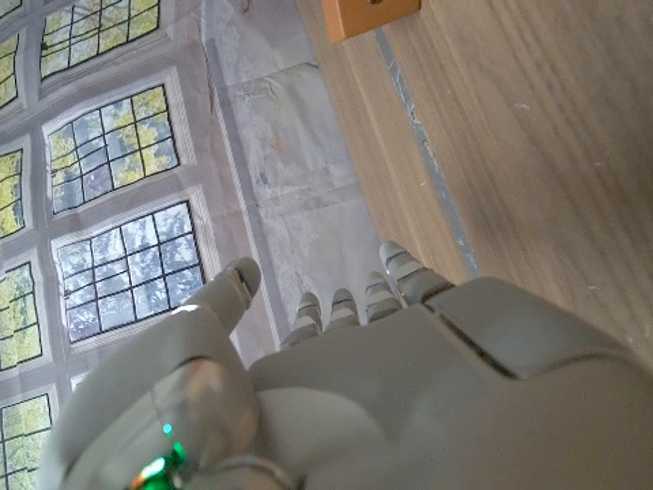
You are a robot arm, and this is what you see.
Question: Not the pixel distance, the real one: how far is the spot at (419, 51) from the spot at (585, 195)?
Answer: roughly 14.5 centimeters

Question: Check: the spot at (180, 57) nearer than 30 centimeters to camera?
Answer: no

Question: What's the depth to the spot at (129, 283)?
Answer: roughly 48.5 centimeters

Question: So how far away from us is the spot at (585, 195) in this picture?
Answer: roughly 14.2 centimeters

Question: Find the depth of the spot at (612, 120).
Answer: roughly 12.3 centimeters

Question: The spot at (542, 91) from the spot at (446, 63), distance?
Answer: roughly 7.4 centimeters

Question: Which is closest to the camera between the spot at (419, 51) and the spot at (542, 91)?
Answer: the spot at (542, 91)

